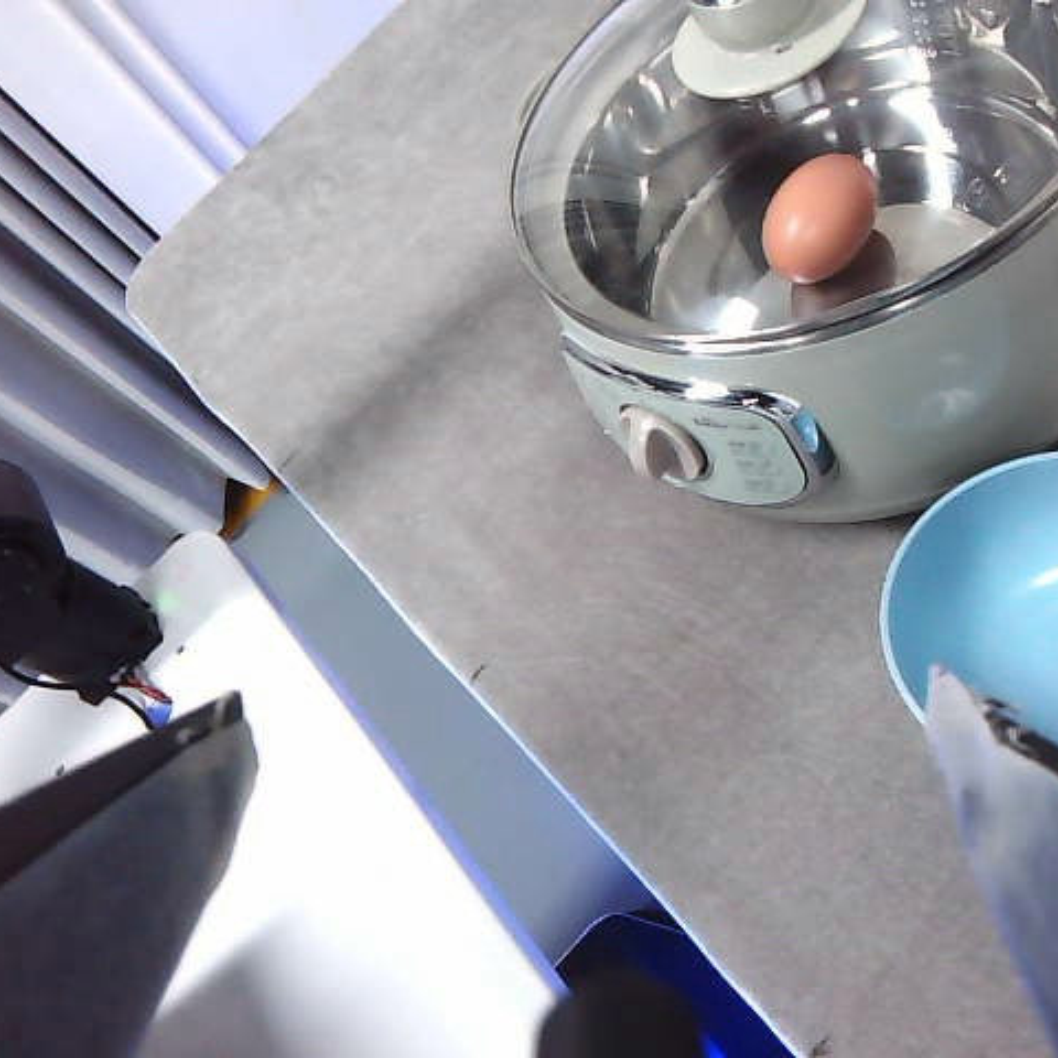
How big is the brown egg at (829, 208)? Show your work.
True size: about 5.4 cm
Edges: (771, 266), (868, 170)
Size in the image = sqrt((868 - 771)^2 + (266 - 170)^2) = 136 px
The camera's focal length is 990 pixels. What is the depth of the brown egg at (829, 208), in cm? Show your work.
Depth = focal length * true size / size in the image = 990 * 5.4 / 136 = 39.3 cm
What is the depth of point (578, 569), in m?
0.476
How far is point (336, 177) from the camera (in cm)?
74.5
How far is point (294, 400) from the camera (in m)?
0.634
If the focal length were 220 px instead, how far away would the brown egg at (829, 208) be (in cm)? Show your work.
Depth = focal length * true size / size in the image = 220 * 5.4 / 136 = 8.7 cm
